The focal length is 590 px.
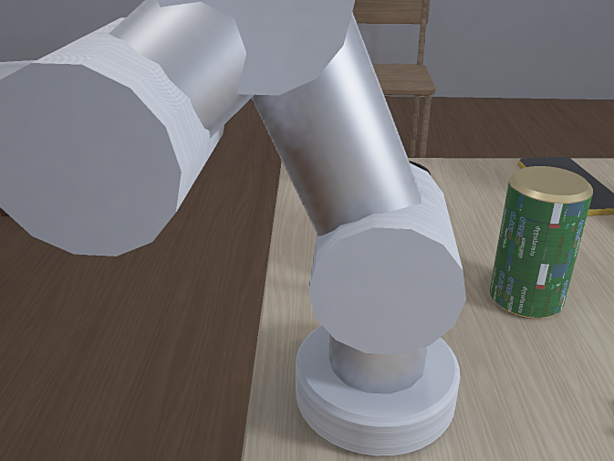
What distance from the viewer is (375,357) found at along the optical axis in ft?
1.27

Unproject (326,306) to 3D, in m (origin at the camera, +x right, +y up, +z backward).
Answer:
(0.011, -0.045, -0.351)

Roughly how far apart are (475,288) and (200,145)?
1.206ft

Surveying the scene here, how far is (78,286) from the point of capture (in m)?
2.03

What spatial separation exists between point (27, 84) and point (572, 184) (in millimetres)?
409

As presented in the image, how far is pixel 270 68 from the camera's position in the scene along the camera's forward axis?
0.28 meters

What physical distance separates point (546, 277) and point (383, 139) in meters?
0.25

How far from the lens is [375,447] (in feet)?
1.28

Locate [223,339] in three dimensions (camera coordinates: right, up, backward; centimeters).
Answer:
(-25.1, -32.5, -178.2)

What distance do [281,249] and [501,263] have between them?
0.23m

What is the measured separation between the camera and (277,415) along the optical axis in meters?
0.43

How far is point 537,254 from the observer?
1.608 ft

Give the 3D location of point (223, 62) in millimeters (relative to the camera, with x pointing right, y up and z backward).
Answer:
(-39, 78, -278)

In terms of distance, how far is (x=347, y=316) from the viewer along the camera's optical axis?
13.91 inches

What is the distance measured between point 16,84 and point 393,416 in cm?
28.7

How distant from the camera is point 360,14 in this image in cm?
268.8

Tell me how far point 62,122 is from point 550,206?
368 mm

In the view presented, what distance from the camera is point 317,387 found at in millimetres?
407

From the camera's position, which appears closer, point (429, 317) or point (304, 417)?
point (429, 317)

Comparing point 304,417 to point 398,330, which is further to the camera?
point 304,417
